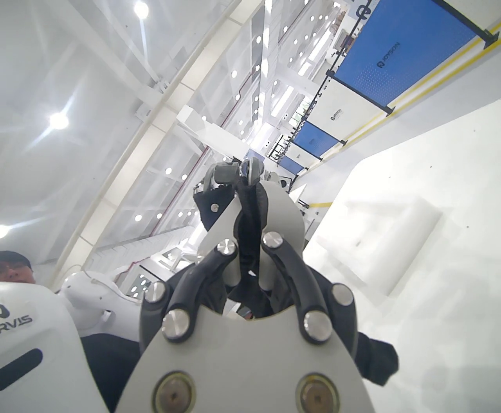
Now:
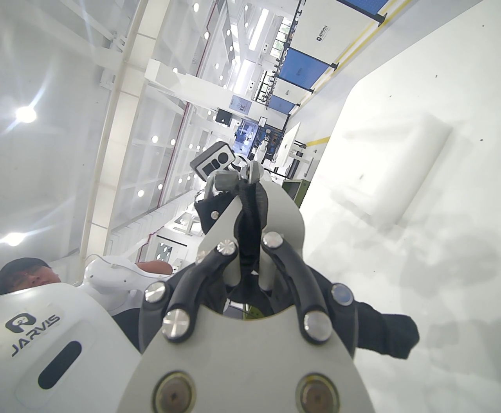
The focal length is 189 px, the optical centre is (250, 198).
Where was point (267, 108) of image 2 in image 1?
[278, 165]
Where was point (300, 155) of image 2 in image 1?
[302, 214]
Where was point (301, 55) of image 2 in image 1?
[315, 128]
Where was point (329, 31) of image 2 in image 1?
[342, 114]
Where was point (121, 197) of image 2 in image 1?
[119, 217]
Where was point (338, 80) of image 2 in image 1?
[346, 155]
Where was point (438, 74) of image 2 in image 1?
[433, 166]
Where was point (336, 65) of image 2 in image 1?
[344, 142]
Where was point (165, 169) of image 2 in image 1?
[169, 201]
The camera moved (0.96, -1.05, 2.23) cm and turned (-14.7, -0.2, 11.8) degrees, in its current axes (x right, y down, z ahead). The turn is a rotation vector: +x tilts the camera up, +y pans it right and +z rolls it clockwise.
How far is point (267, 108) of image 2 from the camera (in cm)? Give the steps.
Same point in image 1: (278, 165)
Lens distortion: small
Corrected for the turn = (278, 165) rotated by (14.7, 0.2, -11.8) degrees = (268, 106)
Disparity in y = 106 - 108 = -2 px, too small to triangulate
Depth by eye: about 552.0 cm
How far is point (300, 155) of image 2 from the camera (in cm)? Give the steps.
Same point in image 1: (302, 214)
Lens distortion: small
Corrected for the turn = (302, 214) rotated by (14.7, 0.2, -11.8) degrees = (301, 154)
Disparity in x = 301 - 300 = 1 px, too small to triangulate
Depth by eye: about 337.4 cm
